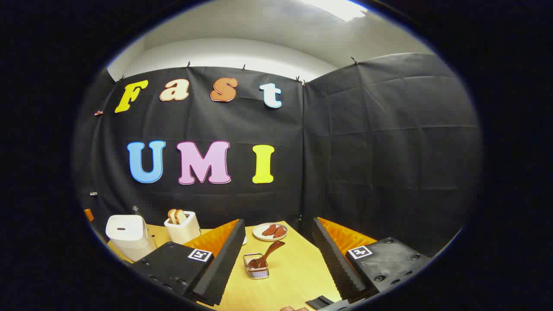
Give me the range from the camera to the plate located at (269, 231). 68.6 centimetres
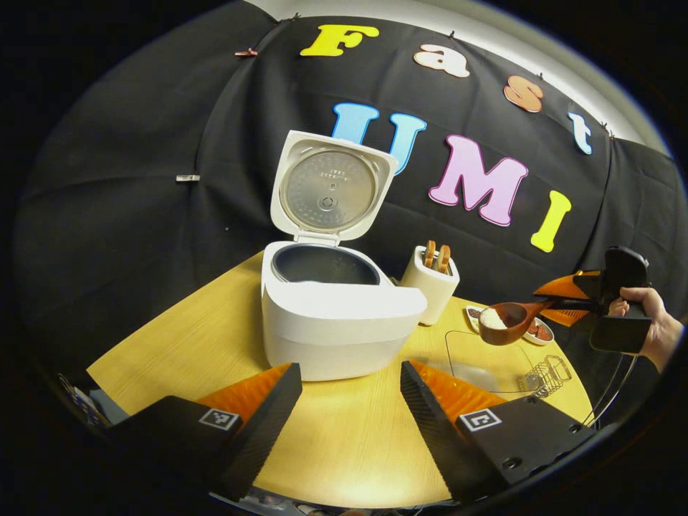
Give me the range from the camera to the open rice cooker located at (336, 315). 24.1 centimetres
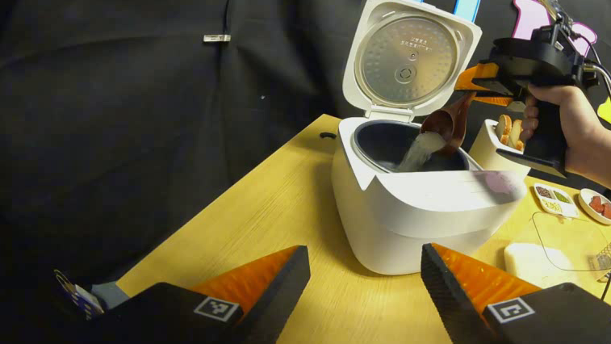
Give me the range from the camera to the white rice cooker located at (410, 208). 22.9 centimetres
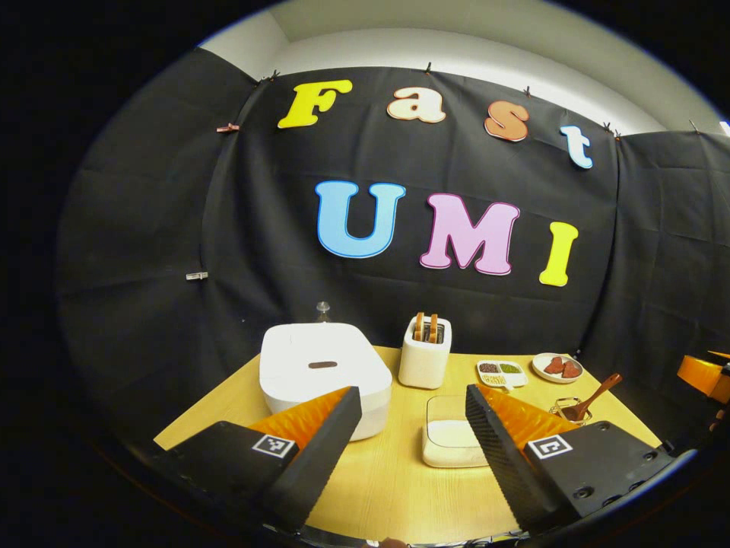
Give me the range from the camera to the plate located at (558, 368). 57.1 centimetres
